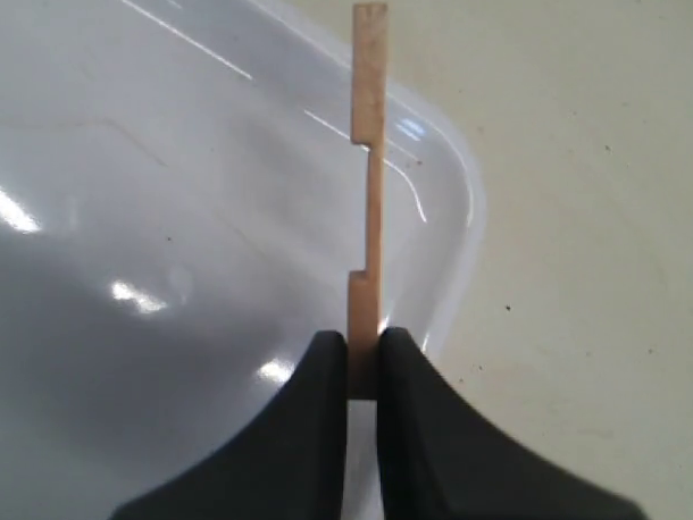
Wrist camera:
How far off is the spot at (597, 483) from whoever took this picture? 21.2 cm
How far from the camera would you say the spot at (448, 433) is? 7.6 cm
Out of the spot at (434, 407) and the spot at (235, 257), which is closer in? The spot at (434, 407)
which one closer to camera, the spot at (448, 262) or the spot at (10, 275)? The spot at (10, 275)
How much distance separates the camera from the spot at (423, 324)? 17.1 cm
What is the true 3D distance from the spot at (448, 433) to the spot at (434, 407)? 0.8 cm
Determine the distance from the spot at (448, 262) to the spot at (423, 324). 2.1 cm
